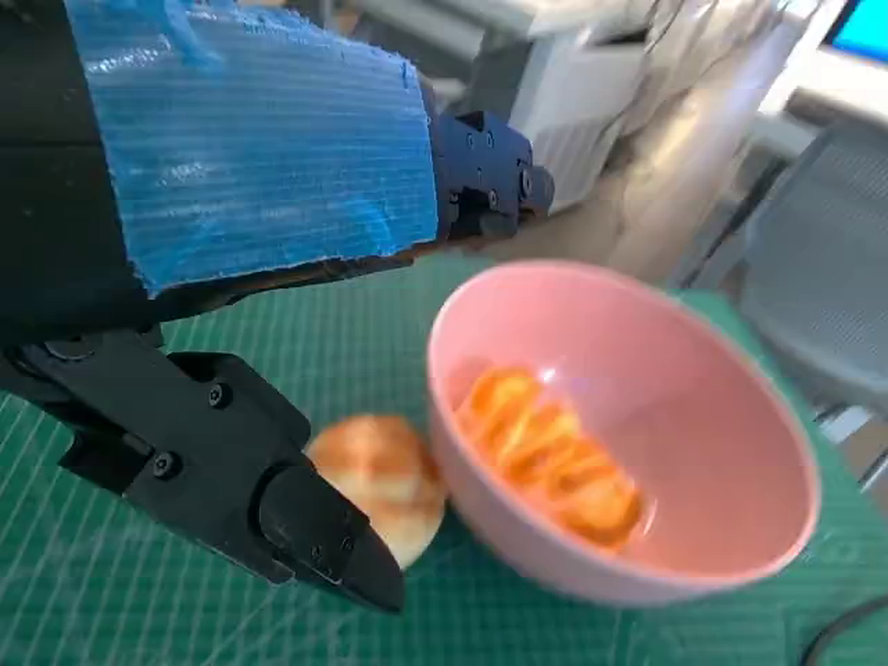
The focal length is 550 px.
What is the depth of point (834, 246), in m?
0.941
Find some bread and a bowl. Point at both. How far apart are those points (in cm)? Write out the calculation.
Bread: at (375, 458), depth ≈ 26.4 cm
Bowl: at (698, 426), depth ≈ 31.3 cm
Gap in the image plane ≈ 18.1 cm
Depth gap = 31.3 − 26.4 = 4.9 cm
Distance = √(gap in the image plane² + depth gap²) = √(18.1² + 4.9²) = 18.8 cm
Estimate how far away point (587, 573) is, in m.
0.207
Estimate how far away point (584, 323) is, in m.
0.351
